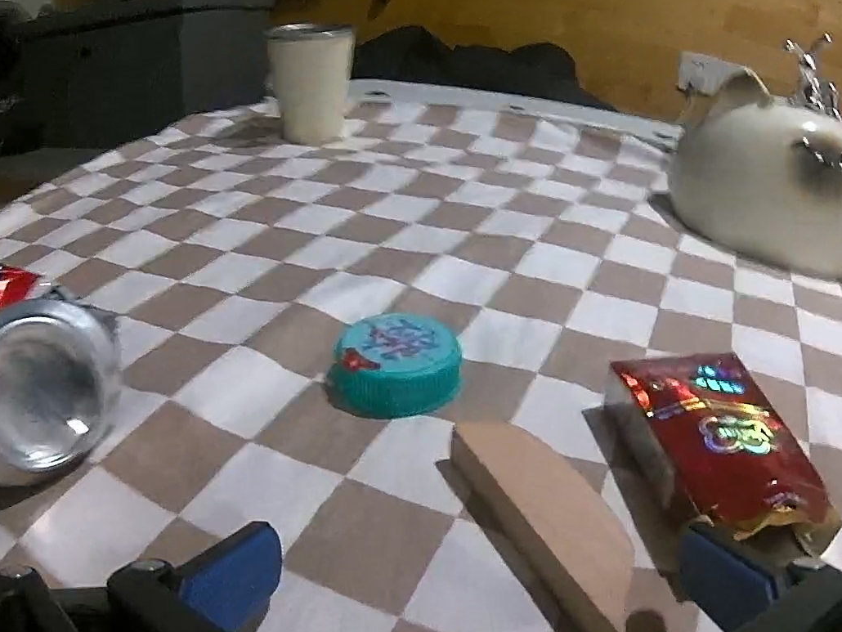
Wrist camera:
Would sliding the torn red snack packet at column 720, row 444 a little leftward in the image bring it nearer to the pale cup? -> yes
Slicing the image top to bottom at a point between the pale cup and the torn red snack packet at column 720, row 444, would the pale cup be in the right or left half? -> left
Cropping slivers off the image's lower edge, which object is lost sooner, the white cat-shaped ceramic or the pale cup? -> the white cat-shaped ceramic
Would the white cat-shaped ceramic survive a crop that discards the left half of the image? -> yes
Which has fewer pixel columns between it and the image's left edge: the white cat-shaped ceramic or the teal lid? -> the teal lid
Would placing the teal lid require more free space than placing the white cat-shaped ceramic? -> no
